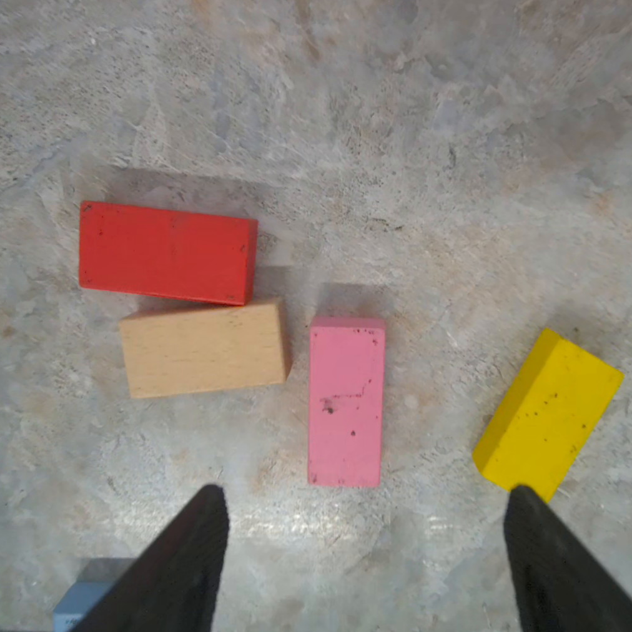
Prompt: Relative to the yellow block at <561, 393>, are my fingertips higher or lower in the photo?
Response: lower

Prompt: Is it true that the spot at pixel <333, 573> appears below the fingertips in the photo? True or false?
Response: true

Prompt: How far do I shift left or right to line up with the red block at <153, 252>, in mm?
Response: 81mm left

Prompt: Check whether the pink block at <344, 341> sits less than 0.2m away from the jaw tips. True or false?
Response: true

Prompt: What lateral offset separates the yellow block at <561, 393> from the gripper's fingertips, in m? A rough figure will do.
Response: 0.07m right

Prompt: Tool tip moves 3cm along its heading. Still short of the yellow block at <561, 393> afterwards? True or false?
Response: true

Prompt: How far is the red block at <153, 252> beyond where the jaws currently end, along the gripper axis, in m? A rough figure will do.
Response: 0.08m

